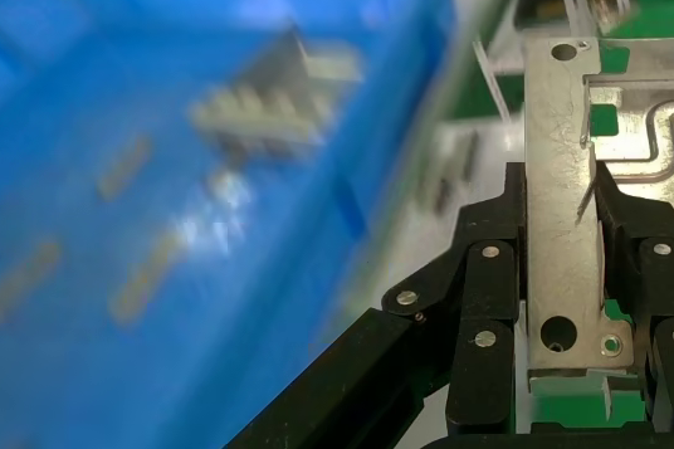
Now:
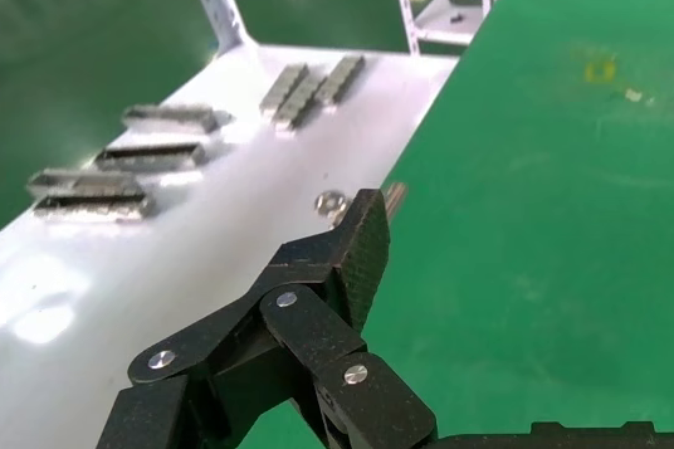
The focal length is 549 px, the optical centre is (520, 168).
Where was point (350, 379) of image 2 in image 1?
on the gripper
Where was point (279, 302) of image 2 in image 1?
on the gripper
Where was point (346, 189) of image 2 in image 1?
hidden
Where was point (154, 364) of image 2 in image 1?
on the gripper
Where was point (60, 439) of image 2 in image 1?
out of view
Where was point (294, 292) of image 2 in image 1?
on the gripper
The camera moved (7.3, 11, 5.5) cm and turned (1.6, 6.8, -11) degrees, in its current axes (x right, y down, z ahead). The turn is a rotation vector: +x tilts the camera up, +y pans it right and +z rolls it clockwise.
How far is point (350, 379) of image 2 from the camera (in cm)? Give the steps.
In image 1: it moves with the camera, so can't triangulate
Depth by eye ≈ 8.7 cm
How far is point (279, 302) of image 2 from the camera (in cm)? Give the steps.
In image 1: it moves with the camera, so can't triangulate
Depth by eye ≈ 10.6 cm
